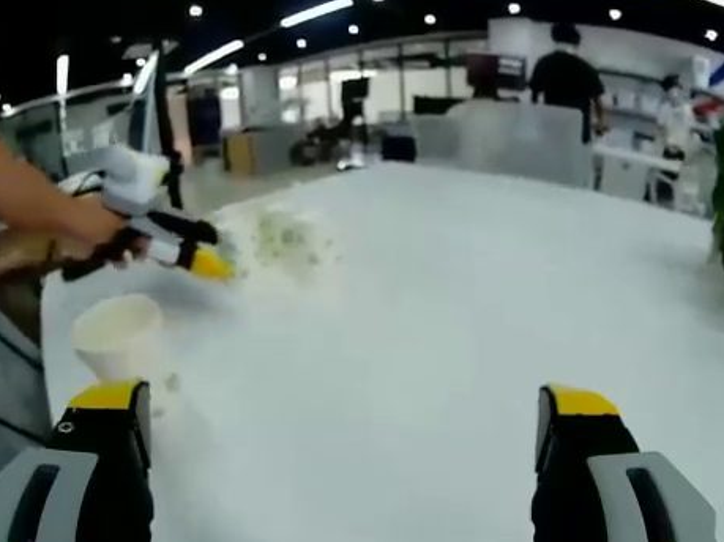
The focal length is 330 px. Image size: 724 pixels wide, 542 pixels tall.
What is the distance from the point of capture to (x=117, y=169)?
27.2 cm

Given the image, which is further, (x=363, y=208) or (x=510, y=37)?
(x=510, y=37)

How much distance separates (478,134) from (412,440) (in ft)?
3.59

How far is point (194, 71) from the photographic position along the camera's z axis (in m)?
4.36

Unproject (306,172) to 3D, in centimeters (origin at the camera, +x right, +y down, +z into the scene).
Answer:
(-83.6, -150.2, 489.9)

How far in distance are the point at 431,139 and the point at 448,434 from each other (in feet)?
7.28

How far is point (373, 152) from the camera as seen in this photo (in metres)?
5.19

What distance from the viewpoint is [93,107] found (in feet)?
11.95

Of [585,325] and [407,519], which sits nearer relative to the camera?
[407,519]

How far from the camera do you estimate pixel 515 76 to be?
2.40 metres

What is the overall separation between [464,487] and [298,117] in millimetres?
5754

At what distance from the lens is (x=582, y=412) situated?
82 millimetres

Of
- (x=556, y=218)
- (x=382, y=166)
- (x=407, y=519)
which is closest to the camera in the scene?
(x=407, y=519)

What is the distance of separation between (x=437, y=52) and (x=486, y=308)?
5.56 m

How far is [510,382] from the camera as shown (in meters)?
0.25

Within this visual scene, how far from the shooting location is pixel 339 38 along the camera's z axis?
15.310 feet

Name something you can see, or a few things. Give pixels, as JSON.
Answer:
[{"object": "single cup", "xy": [119, 336]}]

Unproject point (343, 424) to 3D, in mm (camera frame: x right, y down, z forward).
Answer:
(-12, 112, 225)
